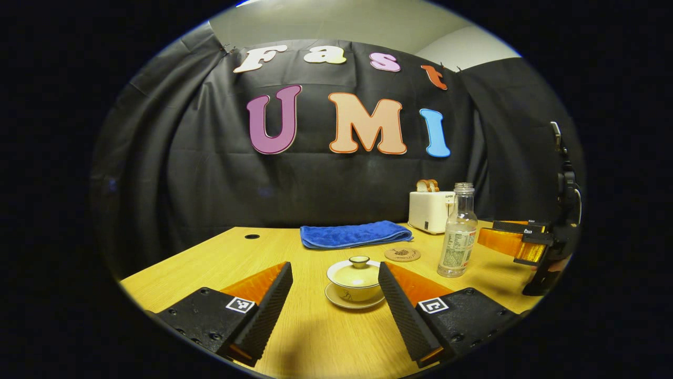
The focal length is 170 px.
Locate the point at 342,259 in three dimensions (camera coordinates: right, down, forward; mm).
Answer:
(19, 176, 368)

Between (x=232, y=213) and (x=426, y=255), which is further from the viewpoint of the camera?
(x=232, y=213)

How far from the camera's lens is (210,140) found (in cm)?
57.7

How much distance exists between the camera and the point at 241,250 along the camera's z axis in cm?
37.8

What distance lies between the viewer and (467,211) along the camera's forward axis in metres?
0.22

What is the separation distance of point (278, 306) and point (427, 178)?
76.5 cm

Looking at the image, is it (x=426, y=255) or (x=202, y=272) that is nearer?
(x=202, y=272)

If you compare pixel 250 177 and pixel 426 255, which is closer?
pixel 426 255

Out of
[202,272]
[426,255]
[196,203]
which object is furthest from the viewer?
[196,203]

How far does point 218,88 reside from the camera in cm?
55.7

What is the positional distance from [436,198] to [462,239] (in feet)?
1.02

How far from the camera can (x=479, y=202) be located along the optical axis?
2.215ft

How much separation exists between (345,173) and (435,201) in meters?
0.35

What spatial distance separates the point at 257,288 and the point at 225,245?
16.54 inches

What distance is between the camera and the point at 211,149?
0.58 metres

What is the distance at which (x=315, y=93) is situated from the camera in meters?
0.61

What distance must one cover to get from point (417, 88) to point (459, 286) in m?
0.95

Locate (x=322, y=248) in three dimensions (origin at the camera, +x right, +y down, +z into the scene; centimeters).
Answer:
(-3.4, 16.8, 42.7)

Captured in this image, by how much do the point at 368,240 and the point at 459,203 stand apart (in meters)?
0.28

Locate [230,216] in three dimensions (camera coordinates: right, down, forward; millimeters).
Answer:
(-445, 110, 613)

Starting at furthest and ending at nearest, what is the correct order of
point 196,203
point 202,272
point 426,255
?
point 196,203
point 426,255
point 202,272

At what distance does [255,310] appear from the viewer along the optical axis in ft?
0.20

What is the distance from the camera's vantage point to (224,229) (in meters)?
0.61
